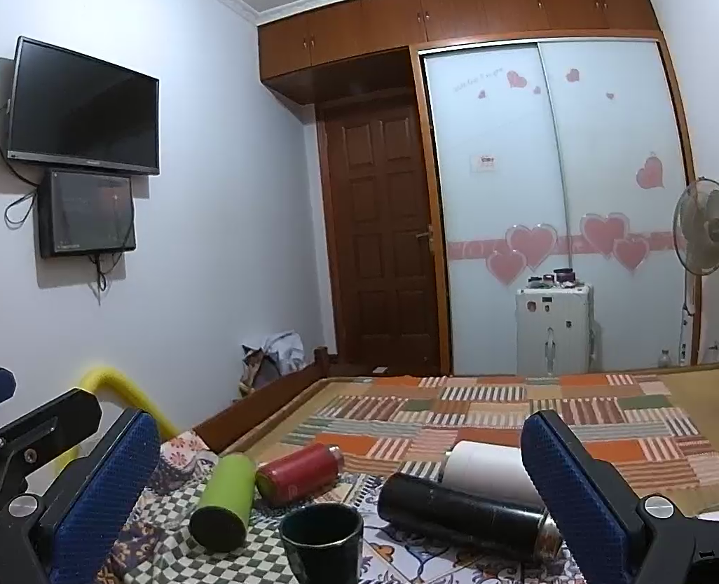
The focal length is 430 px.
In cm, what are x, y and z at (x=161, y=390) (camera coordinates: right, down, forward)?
(-83.8, 42.0, 167.6)

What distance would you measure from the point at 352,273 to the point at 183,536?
2.85 m

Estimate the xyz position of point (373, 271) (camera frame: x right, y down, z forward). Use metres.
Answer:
(0.100, -0.151, 3.172)

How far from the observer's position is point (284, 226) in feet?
9.29

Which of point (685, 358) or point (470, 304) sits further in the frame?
point (470, 304)

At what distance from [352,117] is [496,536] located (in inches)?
123.62

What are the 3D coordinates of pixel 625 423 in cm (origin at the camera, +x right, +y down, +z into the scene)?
(73.7, 35.8, 99.4)

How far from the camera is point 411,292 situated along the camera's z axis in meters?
3.08

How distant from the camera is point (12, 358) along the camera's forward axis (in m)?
1.02

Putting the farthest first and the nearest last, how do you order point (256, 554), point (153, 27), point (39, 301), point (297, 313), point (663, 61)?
point (297, 313)
point (663, 61)
point (153, 27)
point (39, 301)
point (256, 554)

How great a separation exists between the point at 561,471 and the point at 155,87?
195.8 cm

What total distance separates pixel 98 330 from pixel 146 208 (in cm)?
56.9

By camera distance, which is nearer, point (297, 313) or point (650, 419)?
point (650, 419)

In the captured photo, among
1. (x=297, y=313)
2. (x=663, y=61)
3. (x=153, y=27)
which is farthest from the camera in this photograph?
(x=297, y=313)

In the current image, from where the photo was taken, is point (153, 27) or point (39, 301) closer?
point (39, 301)

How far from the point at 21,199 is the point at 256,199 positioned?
1.54 m

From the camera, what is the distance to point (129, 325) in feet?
5.04

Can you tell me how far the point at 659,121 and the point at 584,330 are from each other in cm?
129.0

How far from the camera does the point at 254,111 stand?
249.4 centimetres

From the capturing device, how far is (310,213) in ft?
10.66

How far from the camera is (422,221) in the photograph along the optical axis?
300.2 cm

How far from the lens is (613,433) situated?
0.95m

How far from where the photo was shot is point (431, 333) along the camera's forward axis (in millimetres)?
3060
